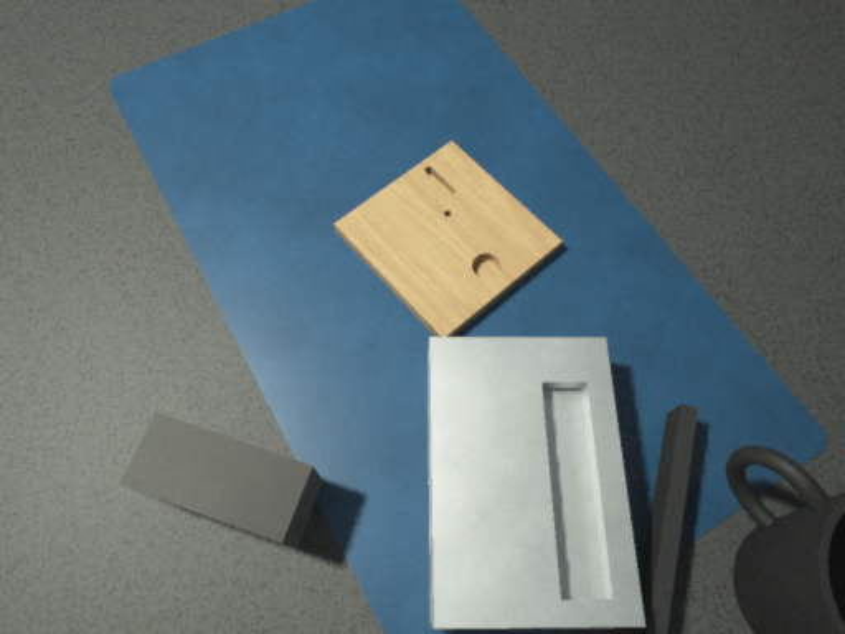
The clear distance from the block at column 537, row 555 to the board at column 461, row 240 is 1.0 centimetres.
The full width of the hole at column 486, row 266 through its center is 2.0 centimetres.
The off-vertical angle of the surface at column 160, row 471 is 90 degrees.
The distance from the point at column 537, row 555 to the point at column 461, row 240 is 21.0 centimetres.
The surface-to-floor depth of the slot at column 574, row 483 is 1.3 centimetres.
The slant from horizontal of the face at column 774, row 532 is 86 degrees.
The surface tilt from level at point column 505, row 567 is 0 degrees.
